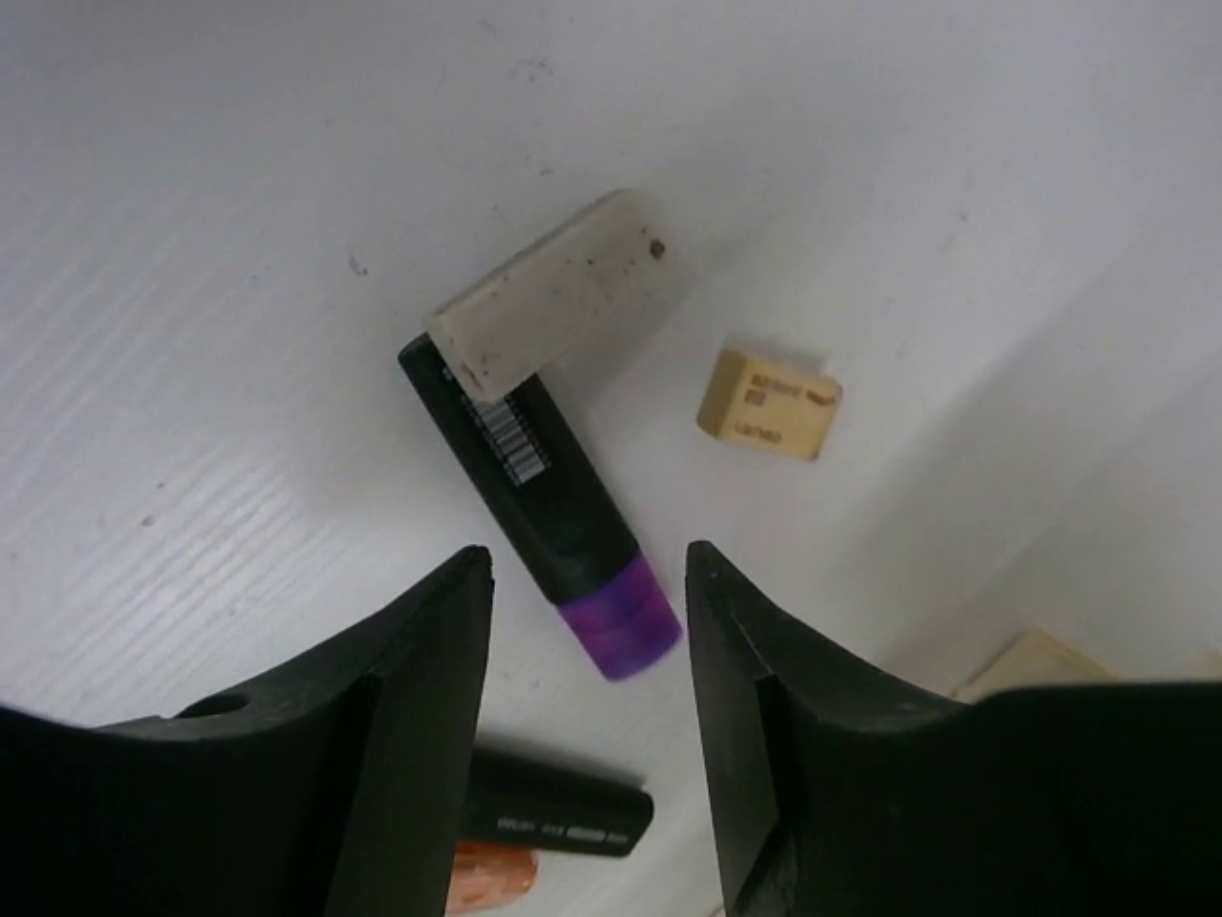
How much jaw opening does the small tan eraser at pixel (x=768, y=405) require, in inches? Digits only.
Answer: 0.9
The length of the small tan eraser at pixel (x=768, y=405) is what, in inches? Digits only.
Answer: 1.4
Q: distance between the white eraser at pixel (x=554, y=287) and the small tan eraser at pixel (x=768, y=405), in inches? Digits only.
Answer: 2.6
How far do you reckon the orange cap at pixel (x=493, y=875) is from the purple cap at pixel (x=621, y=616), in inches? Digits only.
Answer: 3.7
